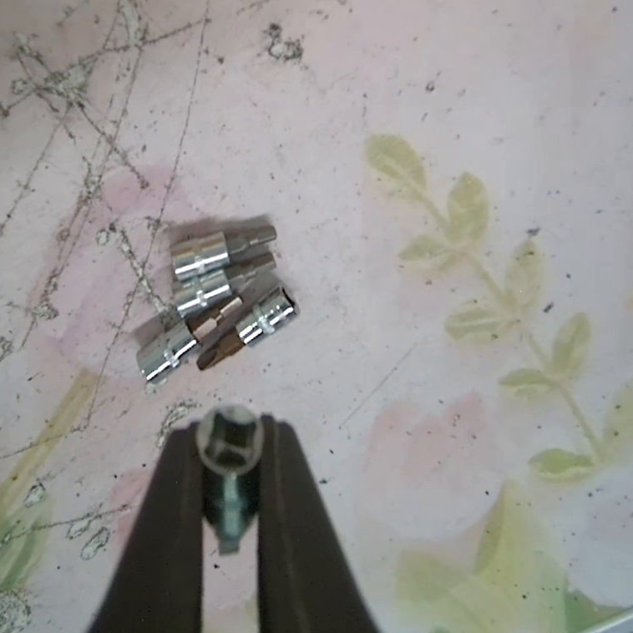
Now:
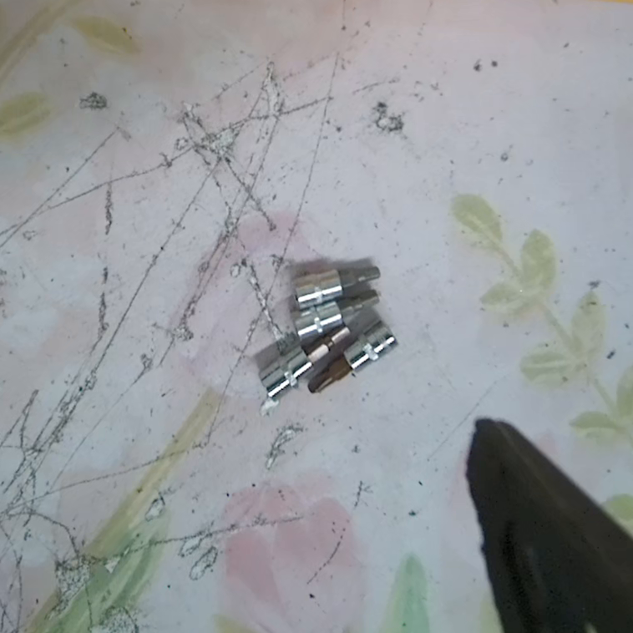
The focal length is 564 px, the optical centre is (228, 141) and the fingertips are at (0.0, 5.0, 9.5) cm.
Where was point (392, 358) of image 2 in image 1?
[296, 326]
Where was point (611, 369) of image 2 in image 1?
[548, 323]
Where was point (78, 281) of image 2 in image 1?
out of view
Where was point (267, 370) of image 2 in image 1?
[149, 347]
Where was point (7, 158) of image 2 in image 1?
out of view
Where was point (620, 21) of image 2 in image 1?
out of view
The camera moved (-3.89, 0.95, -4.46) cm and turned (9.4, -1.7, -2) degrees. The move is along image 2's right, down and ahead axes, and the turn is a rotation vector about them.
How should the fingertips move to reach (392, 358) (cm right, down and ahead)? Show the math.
Same point in image 1: (296, 326)
Lens distortion: small
Corrected for the turn = (296, 326) rotated by (-9.4, 1.7, 2) degrees = (310, 439)
Parallax in x = 310 - 392 = -82 px
Pixels from centre = 310 - 228 = 82 px
Depth = (focal length * move right - pixels from centre * move ahead) / parallax = (564 * (-3.89) - 82 * (-4.46)) / (-82) = (-2193.96 - (-365.72)) / (-82) = -1828.24 / (-82) = 22.3 cm
Right of the camera ~ 6.5 cm
Down from the camera ~ 8.0 cm
From the fingertips = (right, down, depth) - fingertips = (6.5, 8.0, 22.3) - (0.0, 5.0, 9.5) = (6.5, 3.0, 12.8) cm
If I closed now, would that point be between the fingertips? no
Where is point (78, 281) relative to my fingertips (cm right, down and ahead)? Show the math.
Same point in image 1: out of view, so can't triangulate
Estimated depth ~ 21.6 cm
Right of the camera ~ -5.8 cm
Down from the camera ~ 5.0 cm
From the fingertips = (right, down, depth) - fingertips = (-5.8, 5.0, 21.6) - (0.0, 5.0, 9.5) = (-5.8, 0.0, 12.1) cm
If I closed now, would that point be between the fingertips? no
